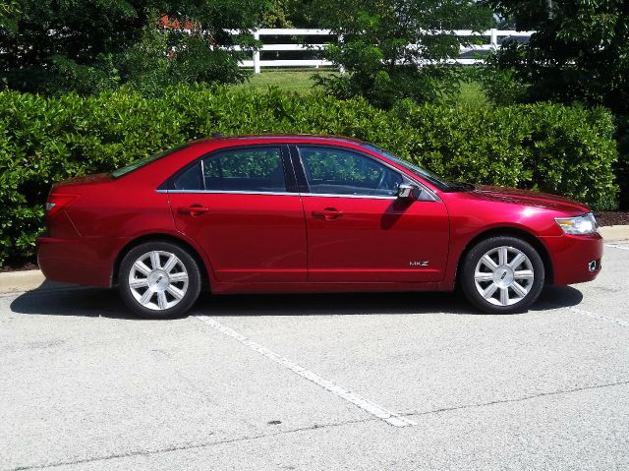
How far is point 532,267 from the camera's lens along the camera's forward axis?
8523 millimetres

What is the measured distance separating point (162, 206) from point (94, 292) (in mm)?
1725

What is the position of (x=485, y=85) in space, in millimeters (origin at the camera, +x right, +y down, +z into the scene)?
(2946, -2598, 16922)

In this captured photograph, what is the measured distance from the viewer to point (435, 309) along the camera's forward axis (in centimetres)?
886

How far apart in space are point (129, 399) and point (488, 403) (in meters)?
2.29

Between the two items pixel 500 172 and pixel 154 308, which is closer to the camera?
pixel 154 308

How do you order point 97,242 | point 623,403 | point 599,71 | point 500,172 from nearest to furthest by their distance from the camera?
1. point 623,403
2. point 97,242
3. point 500,172
4. point 599,71

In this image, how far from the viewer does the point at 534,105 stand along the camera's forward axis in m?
13.0

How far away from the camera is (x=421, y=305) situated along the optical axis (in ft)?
29.6

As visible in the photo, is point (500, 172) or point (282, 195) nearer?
point (282, 195)

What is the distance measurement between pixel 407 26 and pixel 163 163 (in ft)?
23.6

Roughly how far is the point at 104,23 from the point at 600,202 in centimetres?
789

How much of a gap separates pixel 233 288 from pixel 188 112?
3.16m

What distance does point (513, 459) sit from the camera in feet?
17.4

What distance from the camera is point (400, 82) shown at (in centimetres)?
1420

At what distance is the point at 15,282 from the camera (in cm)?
942

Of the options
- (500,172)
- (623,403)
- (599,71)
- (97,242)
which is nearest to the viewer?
(623,403)

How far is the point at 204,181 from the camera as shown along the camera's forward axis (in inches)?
330

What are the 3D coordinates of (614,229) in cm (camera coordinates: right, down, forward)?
(382, -8, 1246)

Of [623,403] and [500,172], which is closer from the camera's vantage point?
[623,403]

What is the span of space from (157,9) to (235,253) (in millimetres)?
8104

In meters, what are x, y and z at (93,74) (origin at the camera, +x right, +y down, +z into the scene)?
(-3.21, -2.34, 14.24)

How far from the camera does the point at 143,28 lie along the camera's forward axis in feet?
51.1
